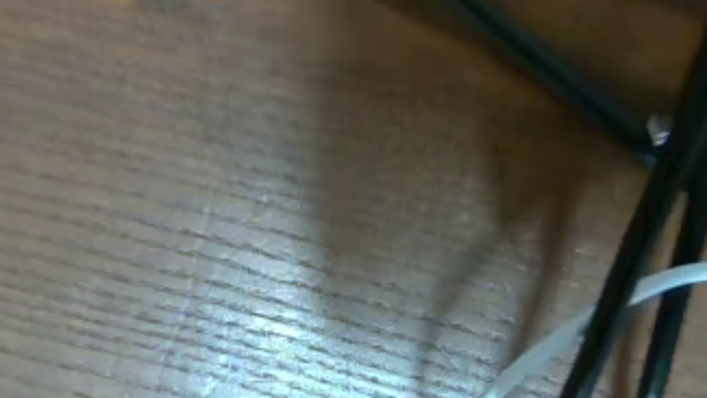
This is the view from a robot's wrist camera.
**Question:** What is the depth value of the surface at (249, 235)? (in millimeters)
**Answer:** 138

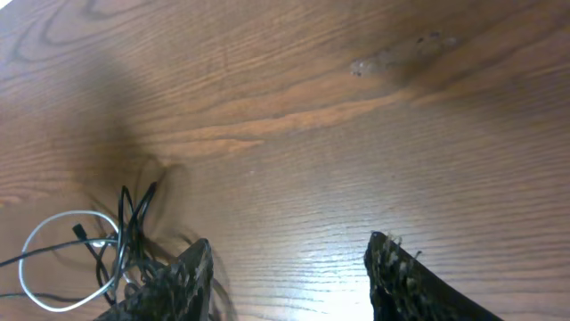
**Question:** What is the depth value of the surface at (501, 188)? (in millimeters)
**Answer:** 211

